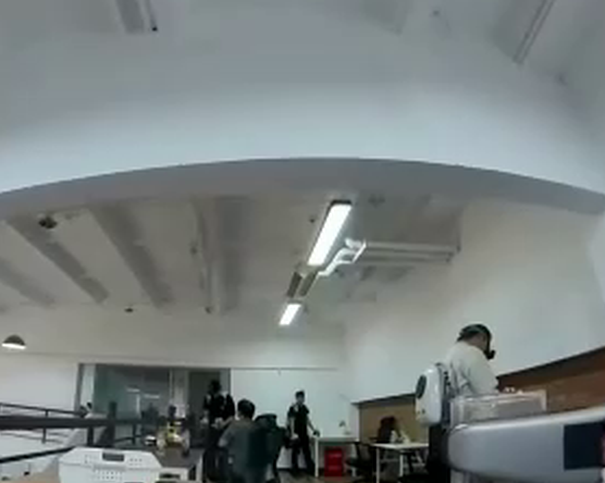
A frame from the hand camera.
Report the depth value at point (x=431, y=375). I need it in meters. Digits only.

2.630

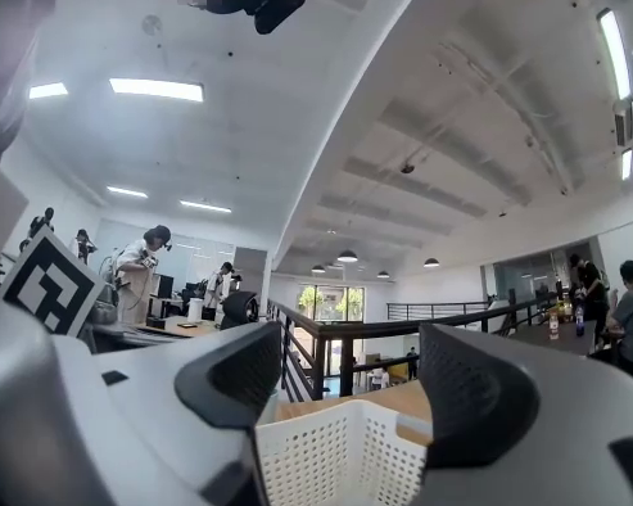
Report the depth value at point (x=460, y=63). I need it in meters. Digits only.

1.147

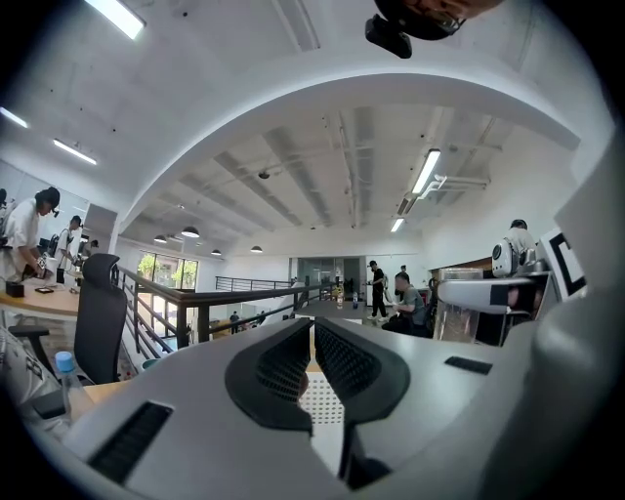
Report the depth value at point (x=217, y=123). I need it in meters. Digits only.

0.872

